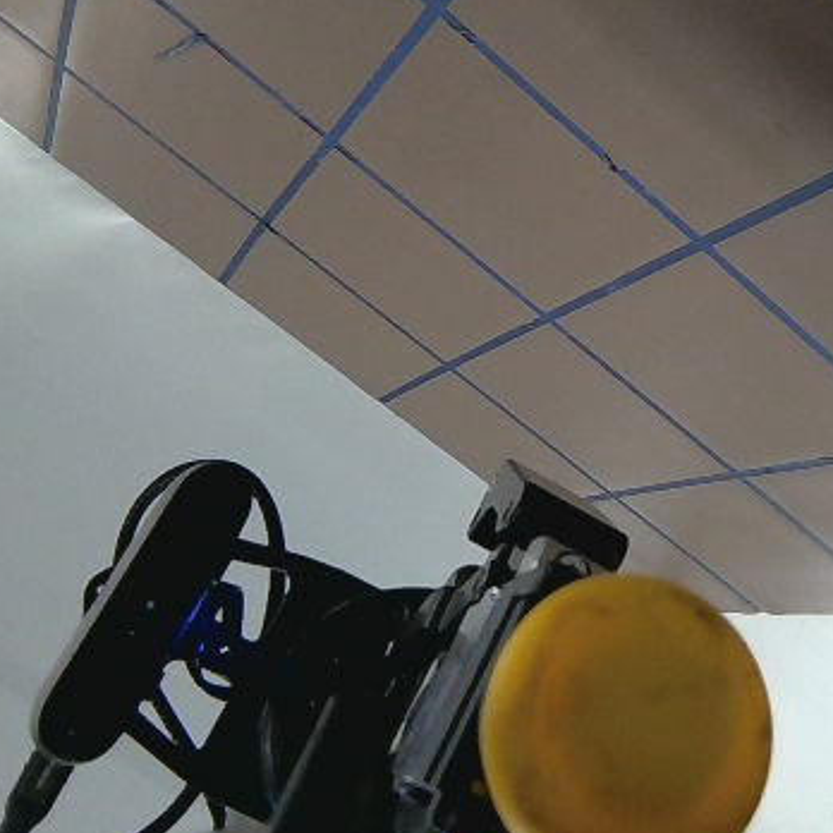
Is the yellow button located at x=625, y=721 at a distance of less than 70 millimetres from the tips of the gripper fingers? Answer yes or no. Yes
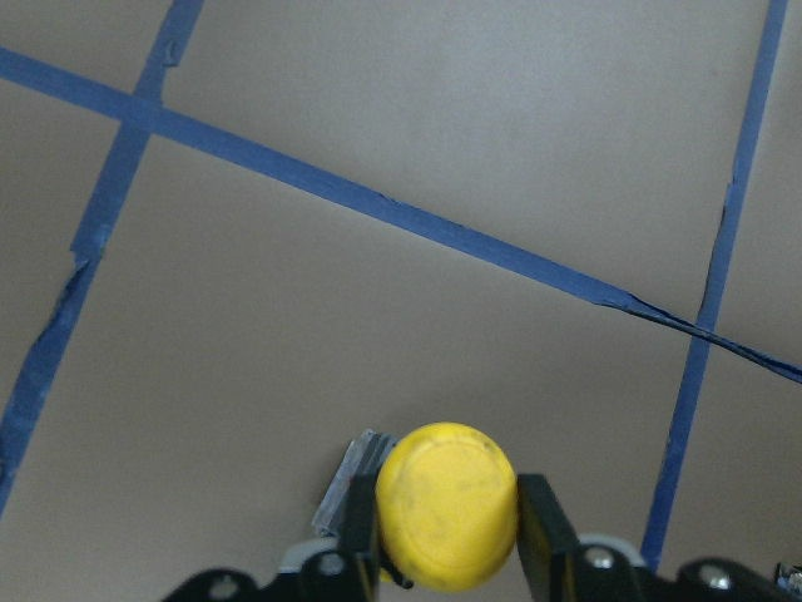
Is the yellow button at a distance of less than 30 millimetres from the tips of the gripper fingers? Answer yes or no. Yes
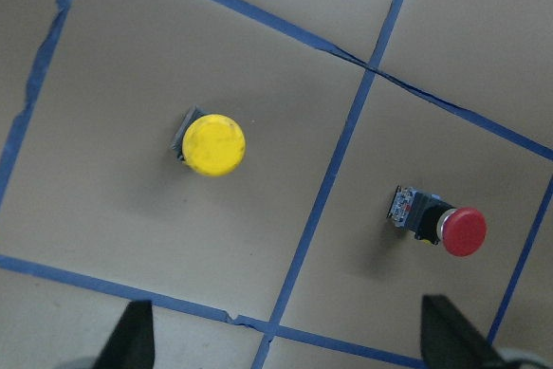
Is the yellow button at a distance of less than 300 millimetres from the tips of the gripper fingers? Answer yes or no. Yes
